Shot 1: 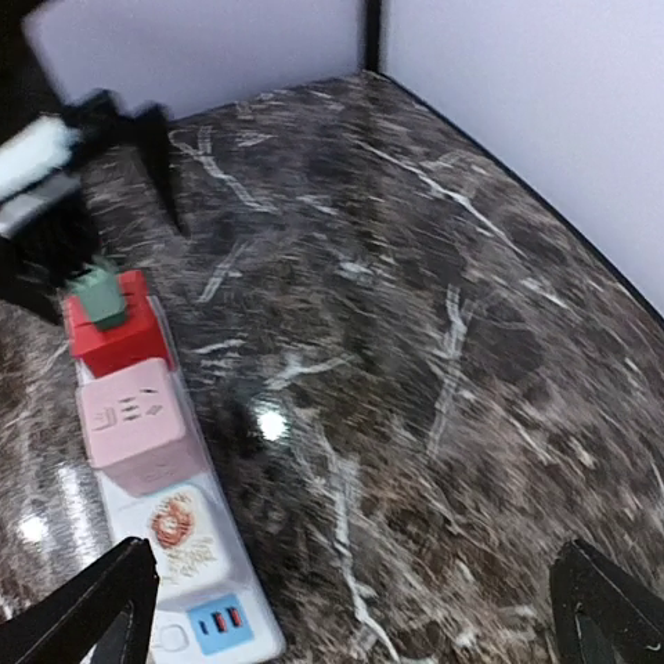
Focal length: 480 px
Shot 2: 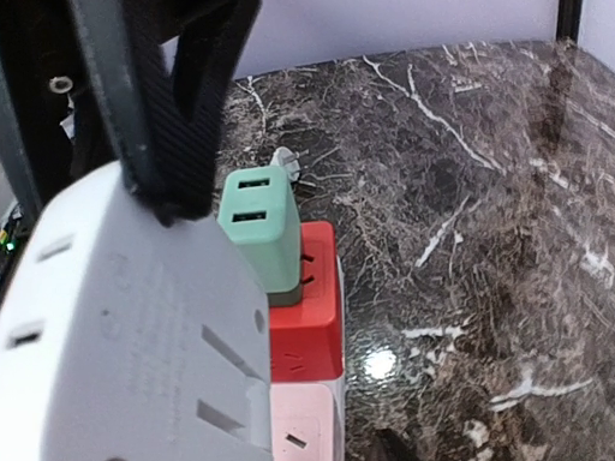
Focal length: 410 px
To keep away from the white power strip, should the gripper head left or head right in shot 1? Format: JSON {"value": "right"}
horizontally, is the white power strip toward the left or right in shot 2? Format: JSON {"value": "left"}
